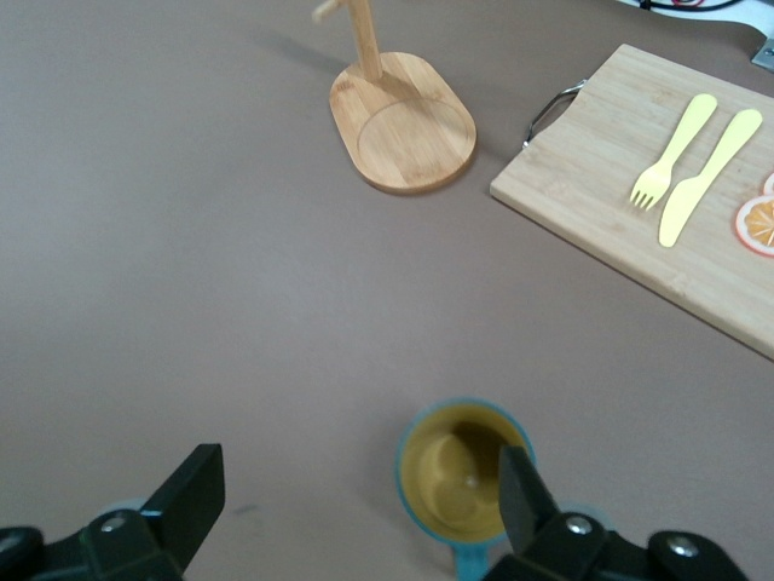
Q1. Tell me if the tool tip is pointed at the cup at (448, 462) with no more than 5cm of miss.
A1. No.

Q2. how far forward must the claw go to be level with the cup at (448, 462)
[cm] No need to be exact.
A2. About 14cm.

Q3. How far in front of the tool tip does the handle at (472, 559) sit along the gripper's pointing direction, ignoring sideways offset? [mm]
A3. About 88mm.

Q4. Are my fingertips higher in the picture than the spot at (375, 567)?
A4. Yes.

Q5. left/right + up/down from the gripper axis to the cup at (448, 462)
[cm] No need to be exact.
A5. Right: 5cm and down: 6cm.

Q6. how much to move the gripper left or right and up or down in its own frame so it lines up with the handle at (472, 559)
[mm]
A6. Right: 56mm and down: 94mm.

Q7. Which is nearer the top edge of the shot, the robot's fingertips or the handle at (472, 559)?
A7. The robot's fingertips.

